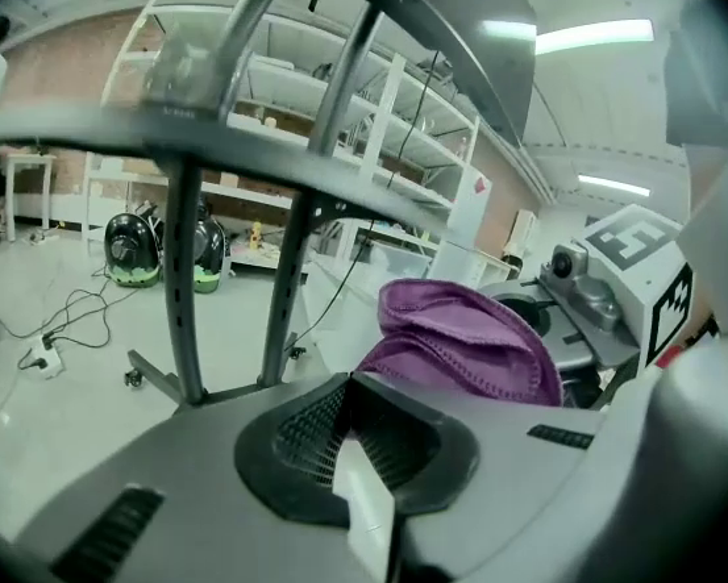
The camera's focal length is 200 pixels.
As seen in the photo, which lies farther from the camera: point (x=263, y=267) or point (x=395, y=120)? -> point (x=263, y=267)
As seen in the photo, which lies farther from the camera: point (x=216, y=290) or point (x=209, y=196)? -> point (x=209, y=196)
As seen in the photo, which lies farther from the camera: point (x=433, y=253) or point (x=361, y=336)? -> point (x=433, y=253)
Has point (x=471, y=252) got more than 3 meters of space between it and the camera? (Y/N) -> N
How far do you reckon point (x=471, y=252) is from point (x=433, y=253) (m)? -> approx. 0.56 meters
